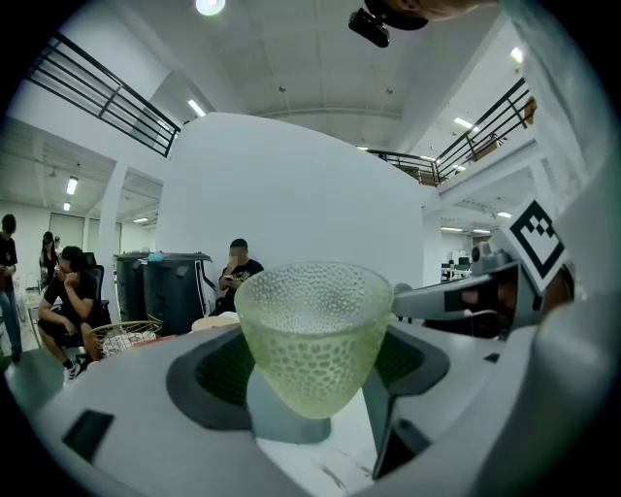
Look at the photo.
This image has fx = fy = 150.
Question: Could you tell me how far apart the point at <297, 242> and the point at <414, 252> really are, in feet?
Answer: 4.4ft.

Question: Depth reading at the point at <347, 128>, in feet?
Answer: 14.5ft.

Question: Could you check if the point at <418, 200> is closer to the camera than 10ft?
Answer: Yep.

